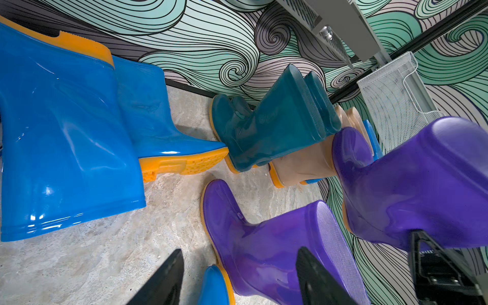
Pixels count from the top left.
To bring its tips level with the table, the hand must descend 12.2 in.
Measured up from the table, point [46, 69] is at 4.2 in.
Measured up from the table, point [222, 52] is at 4.7 in.
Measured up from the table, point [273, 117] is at 7.6 in.
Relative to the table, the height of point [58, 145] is 3.0 in.
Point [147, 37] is 3.0 in above the table.
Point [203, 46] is 4.4 in above the table.
